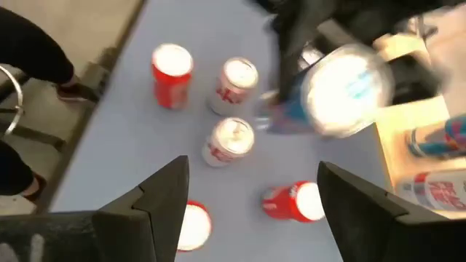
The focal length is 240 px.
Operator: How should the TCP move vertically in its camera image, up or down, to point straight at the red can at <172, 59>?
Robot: up
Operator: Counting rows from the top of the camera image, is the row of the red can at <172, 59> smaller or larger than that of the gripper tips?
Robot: smaller
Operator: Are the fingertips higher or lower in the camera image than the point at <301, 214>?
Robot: higher
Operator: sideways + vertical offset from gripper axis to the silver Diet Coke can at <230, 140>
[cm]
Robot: left by 2.0 and down by 7.7
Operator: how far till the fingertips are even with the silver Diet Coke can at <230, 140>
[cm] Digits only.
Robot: 22.3
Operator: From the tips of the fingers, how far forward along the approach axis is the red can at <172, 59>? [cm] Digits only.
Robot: 27.3
